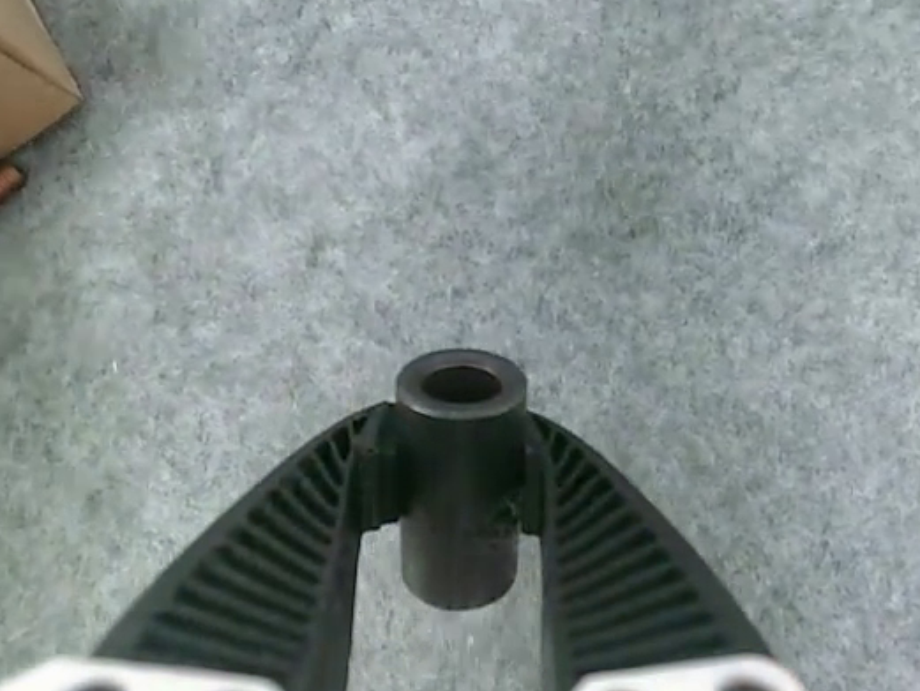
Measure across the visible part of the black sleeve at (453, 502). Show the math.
True span ~ 4.3 cm
Edges: (442, 350), (461, 609)
Apparent span = sqrt((461 - 442)**2 + (609 - 350)**2) = 260 px
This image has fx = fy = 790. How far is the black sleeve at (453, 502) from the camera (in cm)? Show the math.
Distance = focal length * true span / apparent span = 790 * 4.3 / 260 = 13.1 cm
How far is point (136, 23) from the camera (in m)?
0.30
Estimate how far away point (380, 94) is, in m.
0.29
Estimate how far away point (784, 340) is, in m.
0.26
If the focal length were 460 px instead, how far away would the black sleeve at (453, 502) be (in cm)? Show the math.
Distance = focal length * true span / apparent span = 460 * 4.3 / 260 = 7.6 cm
